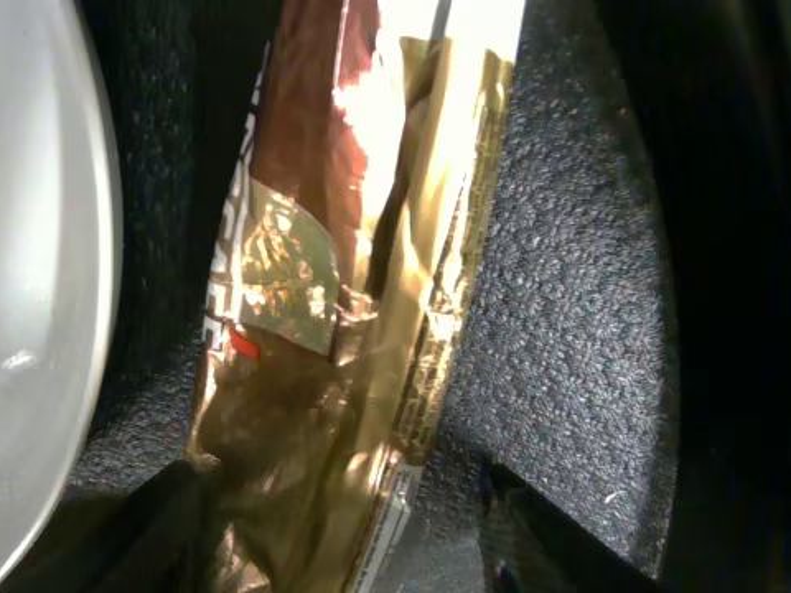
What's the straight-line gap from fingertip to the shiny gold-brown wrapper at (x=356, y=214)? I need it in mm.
52 millimeters
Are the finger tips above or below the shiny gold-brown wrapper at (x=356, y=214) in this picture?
below
